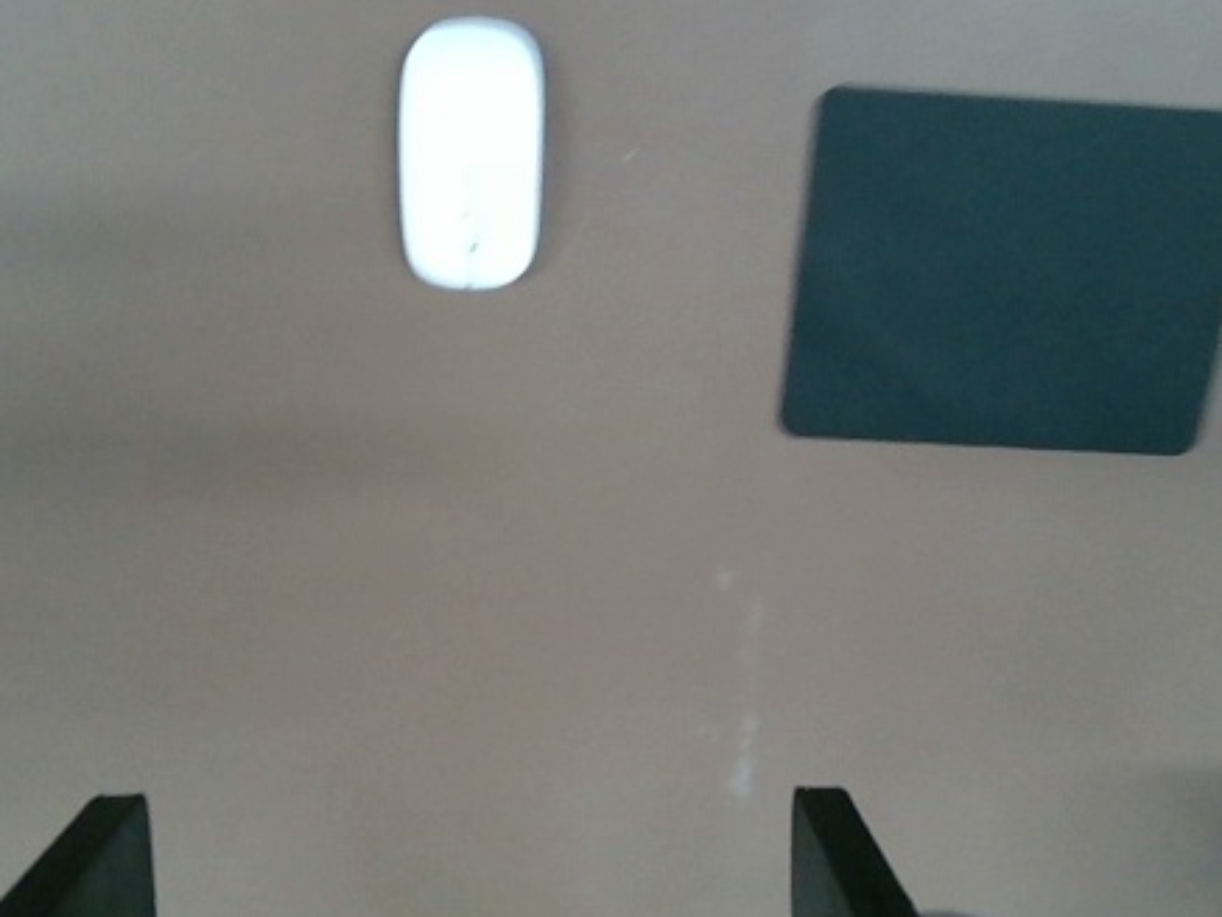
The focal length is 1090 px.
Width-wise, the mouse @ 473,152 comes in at 6.3 centimetres.
